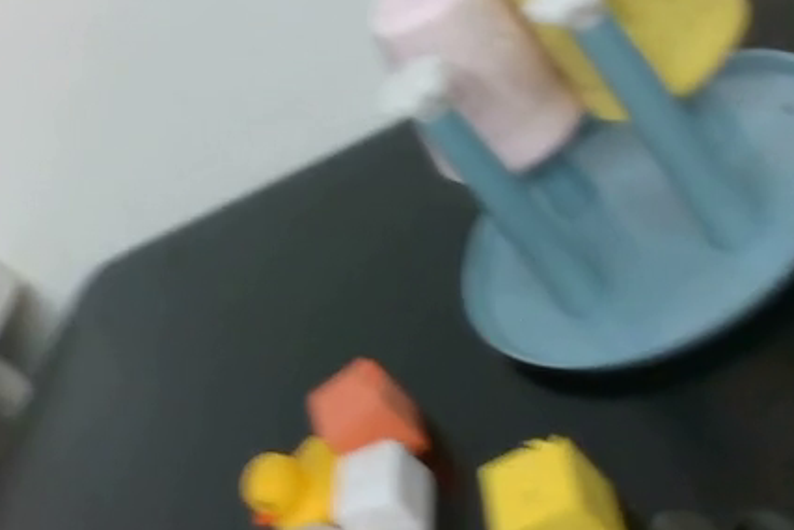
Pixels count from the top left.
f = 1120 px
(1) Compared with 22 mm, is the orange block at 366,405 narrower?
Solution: no
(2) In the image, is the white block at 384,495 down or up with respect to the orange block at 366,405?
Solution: down
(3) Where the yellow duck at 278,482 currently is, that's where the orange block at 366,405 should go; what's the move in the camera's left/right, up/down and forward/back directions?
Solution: left: 39 mm, down: 38 mm, forward: 19 mm
